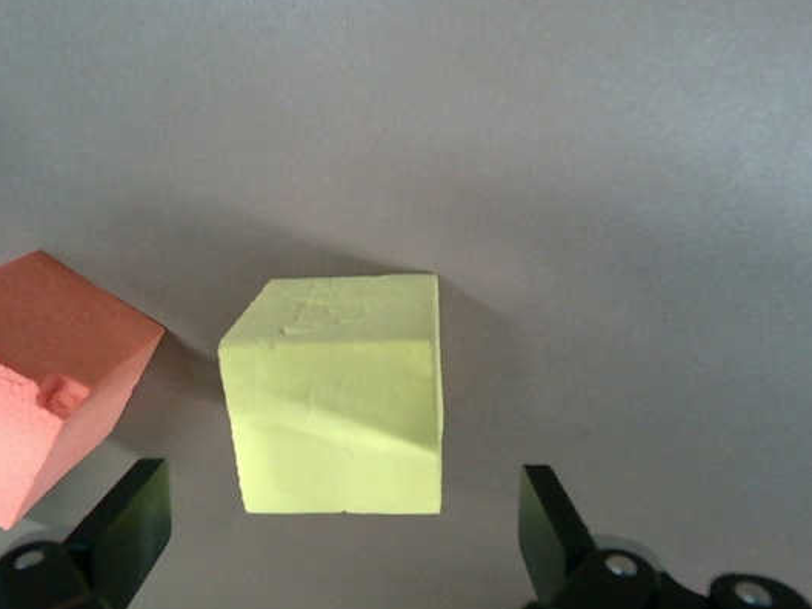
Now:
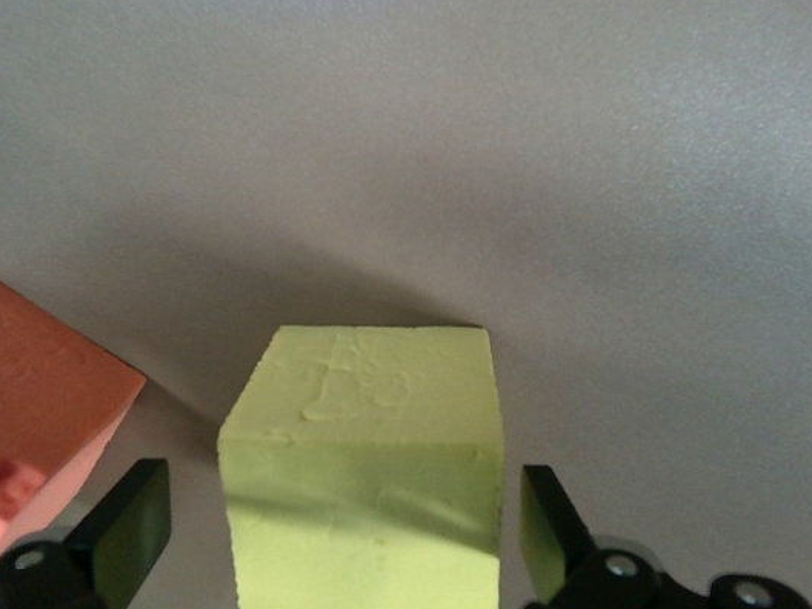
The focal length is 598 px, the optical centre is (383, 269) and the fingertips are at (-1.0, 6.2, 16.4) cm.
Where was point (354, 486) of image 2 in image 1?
[321, 378]
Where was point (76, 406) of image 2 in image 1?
[110, 345]
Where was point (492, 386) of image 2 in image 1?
[434, 310]
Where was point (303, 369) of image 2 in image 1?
[286, 305]
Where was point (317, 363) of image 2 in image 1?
[298, 301]
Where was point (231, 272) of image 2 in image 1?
[231, 240]
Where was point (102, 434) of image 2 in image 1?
[132, 368]
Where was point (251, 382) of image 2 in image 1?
[245, 313]
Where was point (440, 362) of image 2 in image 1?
[394, 295]
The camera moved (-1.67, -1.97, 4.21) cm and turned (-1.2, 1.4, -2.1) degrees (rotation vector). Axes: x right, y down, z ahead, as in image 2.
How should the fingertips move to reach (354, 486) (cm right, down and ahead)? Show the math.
Match in image 1: (321, 378)
Lens distortion: small
Corrected for the turn = (321, 378) rotated by (1.2, -1.4, 2.1) degrees = (303, 363)
Parallax in y = 363 - 486 = -123 px
Pixels from centre = 363 - 269 = 94 px
Depth = (focal length * move down - pixels from centre * move ahead) / parallax = (598 * (-1.97) - 94 * 4.21) / (-123) = (-1178.06 - 395.74) / (-123) = -1573.8 / (-123) = 12.8 cm
Right of the camera = (x - centre x) * depth / focal length = (354 - 383) * 12.8 / 598 = -0.6 cm
Down from the camera = (y - centre y) * depth / focal length = (486 - 269) * 12.8 / 598 = 4.6 cm
From the fingertips = (right, down, depth) - fingertips = (-0.6, 4.6, 12.8) - (-1.0, 6.2, 16.4) = (0.4, -1.6, -3.6) cm
Between the fingers? no
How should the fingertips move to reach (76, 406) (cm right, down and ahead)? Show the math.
Match in image 1: (110, 345)
Lens distortion: small
Corrected for the turn = (110, 345) rotated by (1.2, -1.4, 2.1) degrees = (90, 323)
Parallax in y = 323 - 406 = -83 px
Pixels from centre = 323 - 269 = 54 px
Depth = (focal length * move down - pixels from centre * move ahead) / parallax = (598 * (-1.97) - 54 * 4.21) / (-83) = (-1178.06 - 227.34) / (-83) = -1405.4 / (-83) = 16.9 cm
Right of the camera = (x - centre x) * depth / focal length = (76 - 383) * 16.9 / 598 = -8.7 cm
Down from the camera = (y - centre y) * depth / focal length = (406 - 269) * 16.9 / 598 = 3.9 cm
From the fingertips = (right, down, depth) - fingertips = (-8.7, 3.9, 16.9) - (-1.0, 6.2, 16.4) = (-7.7, -2.3, 0.5) cm
Between the fingers? no
